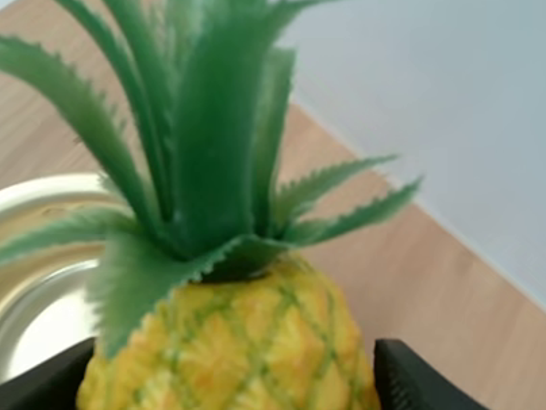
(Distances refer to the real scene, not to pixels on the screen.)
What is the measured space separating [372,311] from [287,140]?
12.4 cm

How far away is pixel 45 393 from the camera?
93mm

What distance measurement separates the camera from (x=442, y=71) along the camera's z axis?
0.257 meters

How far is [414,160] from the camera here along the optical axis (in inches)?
12.68

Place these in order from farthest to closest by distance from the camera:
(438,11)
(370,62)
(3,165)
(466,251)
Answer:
(466,251), (3,165), (370,62), (438,11)

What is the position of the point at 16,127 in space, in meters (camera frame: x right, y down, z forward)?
(-0.152, -0.046, 0.321)

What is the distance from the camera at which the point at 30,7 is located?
354 millimetres

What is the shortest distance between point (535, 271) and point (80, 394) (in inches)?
11.74

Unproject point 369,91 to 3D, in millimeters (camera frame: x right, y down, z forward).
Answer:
(56, -66, 303)

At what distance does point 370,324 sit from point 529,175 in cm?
12.4

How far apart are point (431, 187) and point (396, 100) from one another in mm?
67

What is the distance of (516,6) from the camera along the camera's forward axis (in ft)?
0.678

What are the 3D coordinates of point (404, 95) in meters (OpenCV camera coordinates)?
(0.073, -0.060, 0.286)

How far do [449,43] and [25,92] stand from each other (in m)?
0.251

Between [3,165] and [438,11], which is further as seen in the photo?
[3,165]

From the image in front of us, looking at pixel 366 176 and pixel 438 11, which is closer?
pixel 438 11

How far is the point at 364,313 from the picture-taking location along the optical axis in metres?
0.314

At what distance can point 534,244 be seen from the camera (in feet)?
0.989

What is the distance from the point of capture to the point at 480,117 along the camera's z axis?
0.857ft

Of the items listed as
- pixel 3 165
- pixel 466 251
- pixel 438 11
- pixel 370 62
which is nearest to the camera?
pixel 438 11

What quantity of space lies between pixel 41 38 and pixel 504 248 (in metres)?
0.326

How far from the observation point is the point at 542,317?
333 mm

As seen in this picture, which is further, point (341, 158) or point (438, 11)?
point (341, 158)
